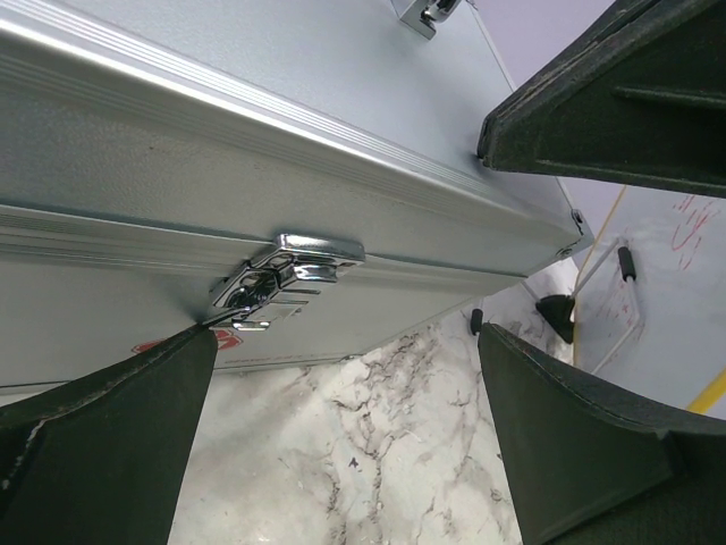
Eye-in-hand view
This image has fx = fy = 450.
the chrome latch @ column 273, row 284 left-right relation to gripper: left
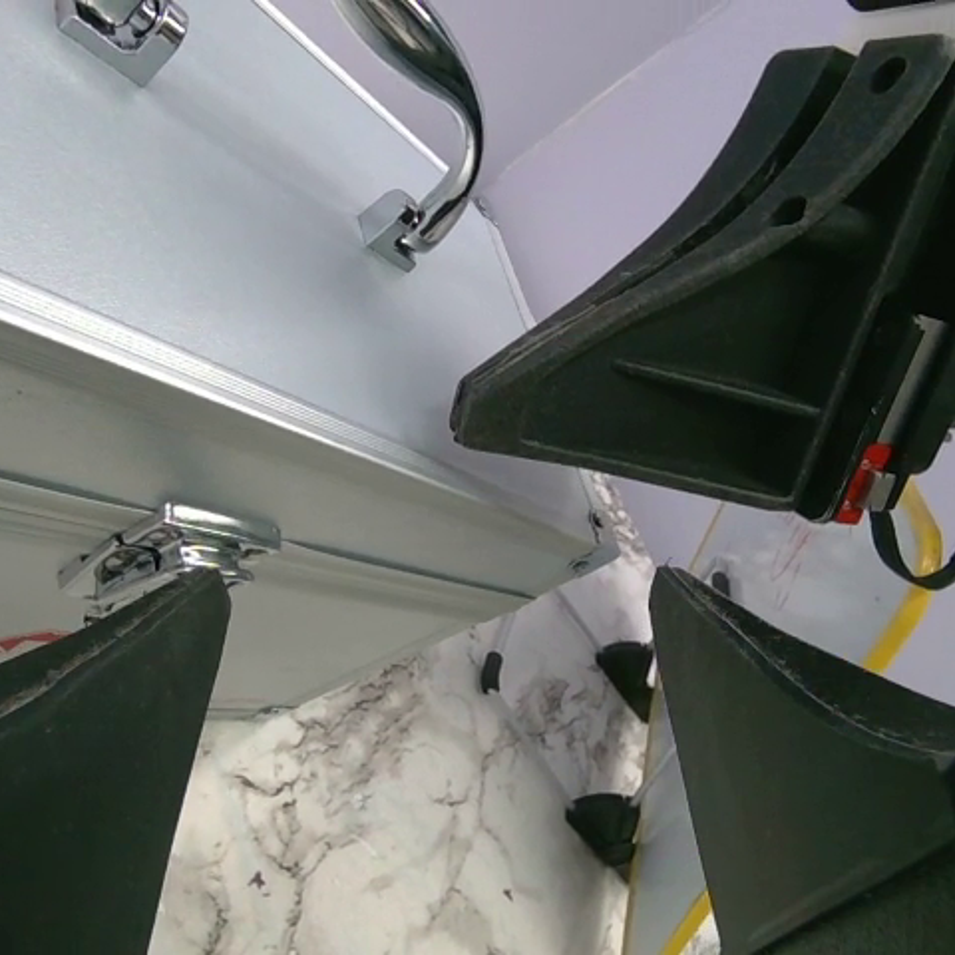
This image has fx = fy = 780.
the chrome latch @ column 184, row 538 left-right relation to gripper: left
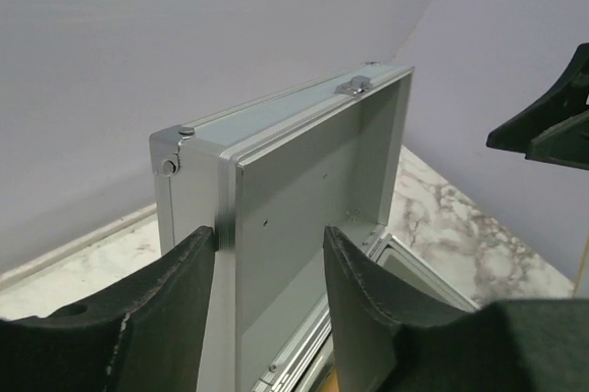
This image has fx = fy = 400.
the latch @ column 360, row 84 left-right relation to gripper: right
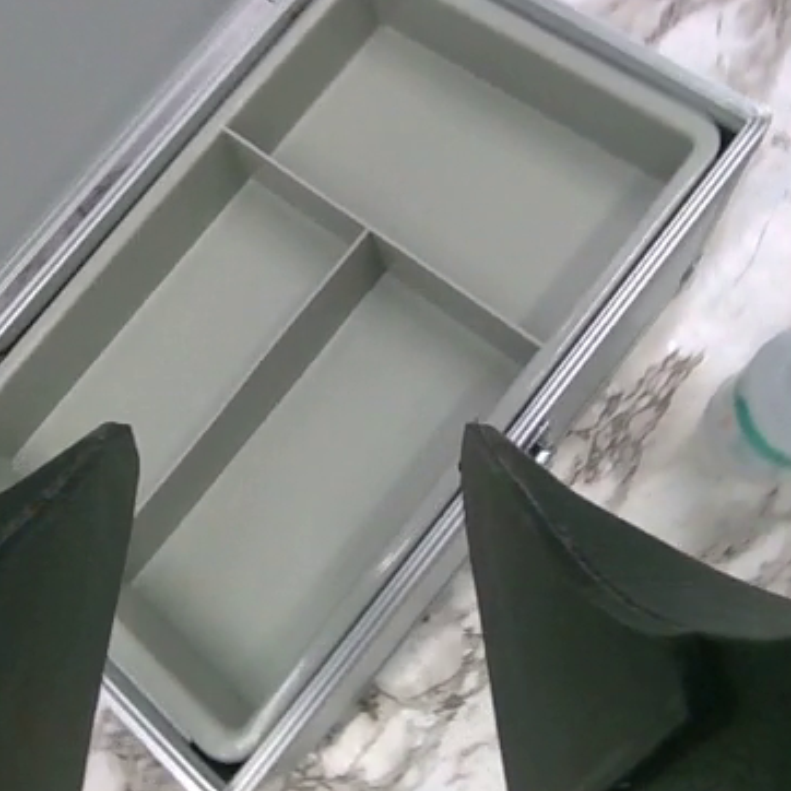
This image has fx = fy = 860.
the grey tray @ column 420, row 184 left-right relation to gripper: right
